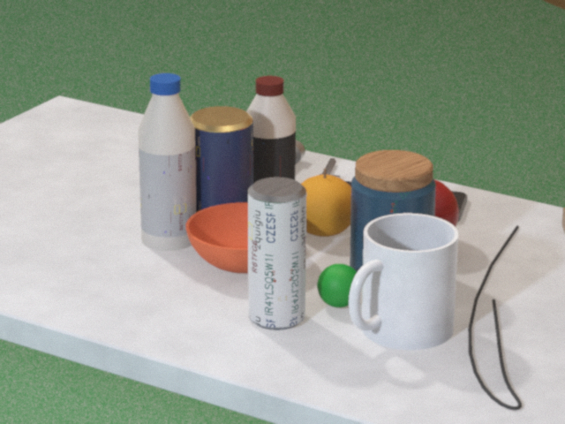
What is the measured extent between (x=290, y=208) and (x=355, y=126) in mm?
2766

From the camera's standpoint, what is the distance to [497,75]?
4.688 meters

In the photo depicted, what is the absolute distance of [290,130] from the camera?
1.865 m

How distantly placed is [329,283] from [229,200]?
0.641 ft

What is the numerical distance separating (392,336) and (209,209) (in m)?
0.282

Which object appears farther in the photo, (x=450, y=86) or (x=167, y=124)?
(x=450, y=86)

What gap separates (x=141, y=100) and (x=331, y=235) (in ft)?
8.992

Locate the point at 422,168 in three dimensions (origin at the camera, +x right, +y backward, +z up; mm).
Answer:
(133, -1682, 42)

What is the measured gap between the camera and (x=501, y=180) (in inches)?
158.50

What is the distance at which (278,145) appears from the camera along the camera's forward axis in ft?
6.107

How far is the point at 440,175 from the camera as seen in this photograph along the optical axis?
4053 mm

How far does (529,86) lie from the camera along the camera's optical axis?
4613 mm

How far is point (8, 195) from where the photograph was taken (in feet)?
6.300

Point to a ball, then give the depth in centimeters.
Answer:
(335,284), 165.2 centimeters

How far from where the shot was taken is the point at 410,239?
1.645 metres

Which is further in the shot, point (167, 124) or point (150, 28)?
point (150, 28)

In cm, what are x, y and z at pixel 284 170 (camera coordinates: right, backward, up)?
(0.2, -187.7, 4.3)

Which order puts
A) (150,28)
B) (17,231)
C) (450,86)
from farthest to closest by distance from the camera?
(150,28) → (450,86) → (17,231)
